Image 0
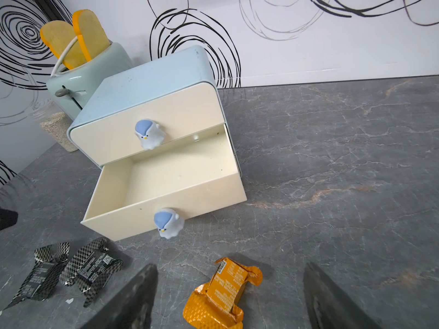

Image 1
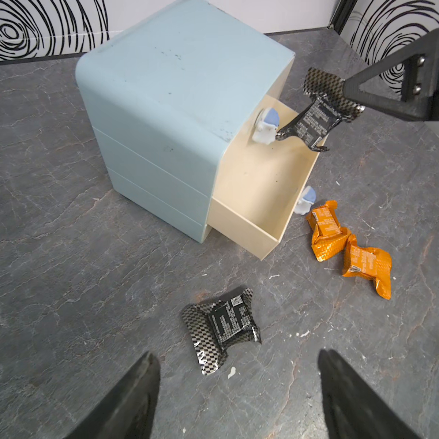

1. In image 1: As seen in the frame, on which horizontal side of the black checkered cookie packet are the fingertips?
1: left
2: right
1
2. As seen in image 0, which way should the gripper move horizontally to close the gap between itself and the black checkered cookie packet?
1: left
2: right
1
